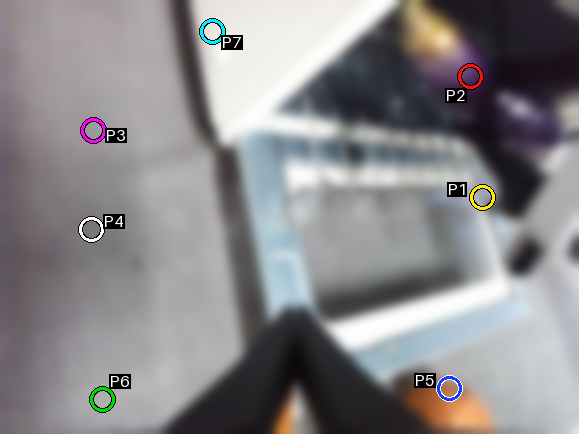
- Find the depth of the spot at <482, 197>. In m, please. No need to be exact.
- Roughly 0.47 metres from the viewpoint.
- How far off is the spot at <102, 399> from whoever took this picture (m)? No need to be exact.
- Roughly 0.20 metres.
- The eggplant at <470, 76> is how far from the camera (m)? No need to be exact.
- That's 0.26 metres.
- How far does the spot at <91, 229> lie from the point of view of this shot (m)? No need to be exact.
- About 0.22 metres.
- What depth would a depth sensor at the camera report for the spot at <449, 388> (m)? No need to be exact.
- 0.30 metres from the camera.
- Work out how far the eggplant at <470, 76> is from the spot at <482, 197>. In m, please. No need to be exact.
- Approximately 0.24 metres.
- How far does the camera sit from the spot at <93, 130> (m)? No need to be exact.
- Roughly 0.24 metres.
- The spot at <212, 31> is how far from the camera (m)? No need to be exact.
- Roughly 0.24 metres from the viewpoint.
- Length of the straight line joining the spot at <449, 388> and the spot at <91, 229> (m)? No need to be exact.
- approx 0.26 metres
